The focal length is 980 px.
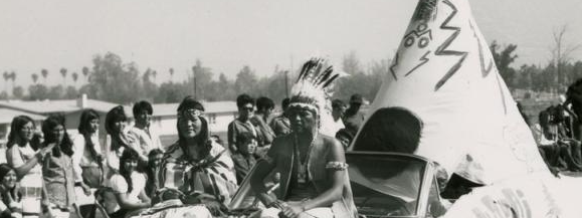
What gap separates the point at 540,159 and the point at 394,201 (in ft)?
7.40

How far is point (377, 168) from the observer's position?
7339 millimetres

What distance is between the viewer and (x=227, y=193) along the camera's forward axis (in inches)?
320

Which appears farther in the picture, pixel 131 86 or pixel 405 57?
pixel 131 86

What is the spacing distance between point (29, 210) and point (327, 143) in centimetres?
358

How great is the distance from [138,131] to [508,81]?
1918 cm

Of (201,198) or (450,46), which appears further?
(450,46)

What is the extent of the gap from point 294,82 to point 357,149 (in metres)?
2.07

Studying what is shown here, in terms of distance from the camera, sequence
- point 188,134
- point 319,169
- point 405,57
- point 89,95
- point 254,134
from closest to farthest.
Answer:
point 319,169
point 188,134
point 405,57
point 254,134
point 89,95

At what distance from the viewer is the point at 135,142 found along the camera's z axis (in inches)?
385

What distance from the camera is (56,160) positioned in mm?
9394

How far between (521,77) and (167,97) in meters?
21.5

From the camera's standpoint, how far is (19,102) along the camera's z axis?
48150 millimetres

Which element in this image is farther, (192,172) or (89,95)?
(89,95)

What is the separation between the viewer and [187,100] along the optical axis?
26.1 ft

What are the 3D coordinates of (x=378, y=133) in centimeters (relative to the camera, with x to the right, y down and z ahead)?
(79, 22, 890)

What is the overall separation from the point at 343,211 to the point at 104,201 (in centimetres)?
379

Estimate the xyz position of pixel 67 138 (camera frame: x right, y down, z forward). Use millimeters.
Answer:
(-2172, 284, 9547)

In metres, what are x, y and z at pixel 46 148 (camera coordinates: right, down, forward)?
(-2.32, 0.37, 9.32)

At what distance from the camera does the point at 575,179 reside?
7.96 meters

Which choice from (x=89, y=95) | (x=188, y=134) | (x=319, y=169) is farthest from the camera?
(x=89, y=95)

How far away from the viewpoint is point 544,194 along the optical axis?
750cm

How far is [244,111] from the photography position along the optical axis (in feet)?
39.4
